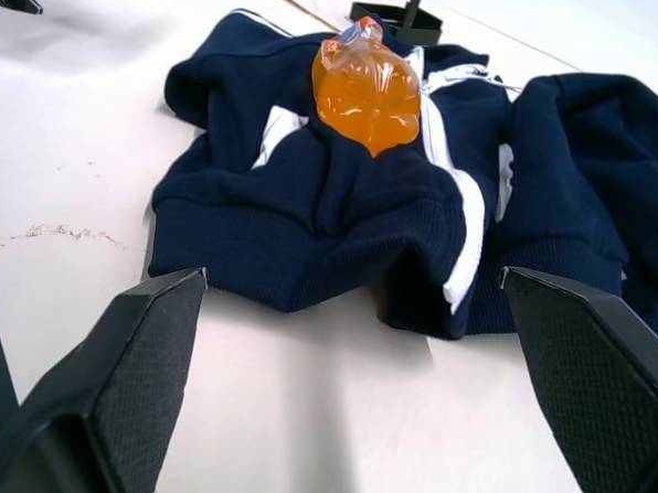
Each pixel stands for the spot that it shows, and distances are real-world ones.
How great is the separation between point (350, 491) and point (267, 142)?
15.7 cm

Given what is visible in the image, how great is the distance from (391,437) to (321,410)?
0.03m

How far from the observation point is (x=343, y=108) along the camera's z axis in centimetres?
22.7

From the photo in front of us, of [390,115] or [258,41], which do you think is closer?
[390,115]

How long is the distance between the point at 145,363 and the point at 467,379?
5.46 inches

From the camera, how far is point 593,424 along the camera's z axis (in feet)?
0.23

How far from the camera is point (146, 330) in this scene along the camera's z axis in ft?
0.23

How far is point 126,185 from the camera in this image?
21.1cm

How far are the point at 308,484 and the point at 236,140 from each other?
0.536ft

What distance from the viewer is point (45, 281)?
0.16 m

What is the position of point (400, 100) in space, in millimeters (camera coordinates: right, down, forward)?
(38, -77, 230)

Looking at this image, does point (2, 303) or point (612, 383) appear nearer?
point (612, 383)

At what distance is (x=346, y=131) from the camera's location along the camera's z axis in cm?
22.6

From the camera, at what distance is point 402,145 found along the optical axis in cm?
23.1

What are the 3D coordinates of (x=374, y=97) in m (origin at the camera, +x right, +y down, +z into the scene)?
(0.024, -0.077, 0.227)

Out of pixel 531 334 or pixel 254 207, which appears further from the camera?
pixel 254 207

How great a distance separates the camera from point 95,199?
0.20 m

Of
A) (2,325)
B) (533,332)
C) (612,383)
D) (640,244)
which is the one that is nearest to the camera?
(612,383)

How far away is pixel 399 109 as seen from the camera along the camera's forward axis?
0.759 feet

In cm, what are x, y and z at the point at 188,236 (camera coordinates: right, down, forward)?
(-5.4, -0.4, 16.8)

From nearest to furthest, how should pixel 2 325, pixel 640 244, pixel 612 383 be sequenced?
pixel 612 383
pixel 2 325
pixel 640 244

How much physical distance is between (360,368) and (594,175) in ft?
0.59

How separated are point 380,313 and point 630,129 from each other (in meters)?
0.20
